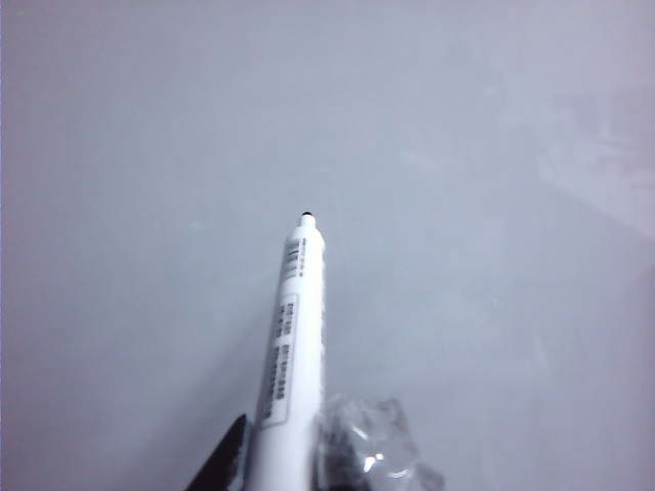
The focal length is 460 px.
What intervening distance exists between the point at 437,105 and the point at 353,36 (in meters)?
0.06

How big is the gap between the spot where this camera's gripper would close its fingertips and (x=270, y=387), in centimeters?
0.9

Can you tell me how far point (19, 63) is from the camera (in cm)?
31.1

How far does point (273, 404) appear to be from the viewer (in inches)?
3.66

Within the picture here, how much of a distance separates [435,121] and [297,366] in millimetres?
205

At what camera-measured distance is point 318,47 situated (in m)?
0.27

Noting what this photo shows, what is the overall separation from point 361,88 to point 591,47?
0.401 ft

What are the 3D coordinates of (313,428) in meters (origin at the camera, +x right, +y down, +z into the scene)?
(-0.004, 0.036, 0.091)

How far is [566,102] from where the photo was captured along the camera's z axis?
0.829 feet

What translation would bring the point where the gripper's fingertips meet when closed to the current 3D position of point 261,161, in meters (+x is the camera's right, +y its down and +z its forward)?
(-0.036, -0.089, 0.193)

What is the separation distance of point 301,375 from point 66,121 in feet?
0.96

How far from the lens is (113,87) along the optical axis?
0.30m

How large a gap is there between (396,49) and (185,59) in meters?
0.13

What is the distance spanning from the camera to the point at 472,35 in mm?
255

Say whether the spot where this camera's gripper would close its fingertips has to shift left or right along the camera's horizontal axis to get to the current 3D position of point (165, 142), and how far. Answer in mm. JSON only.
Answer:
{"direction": "left", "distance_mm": 99}

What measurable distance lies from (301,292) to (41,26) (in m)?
0.30

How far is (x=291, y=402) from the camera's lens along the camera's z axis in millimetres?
93

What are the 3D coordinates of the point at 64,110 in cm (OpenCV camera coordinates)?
(-17.9, -8.9, 31.1)

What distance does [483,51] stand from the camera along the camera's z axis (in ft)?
0.84

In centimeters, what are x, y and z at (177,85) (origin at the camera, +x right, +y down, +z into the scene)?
(-9.9, -10.1, 29.7)

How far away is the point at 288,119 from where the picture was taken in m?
0.29
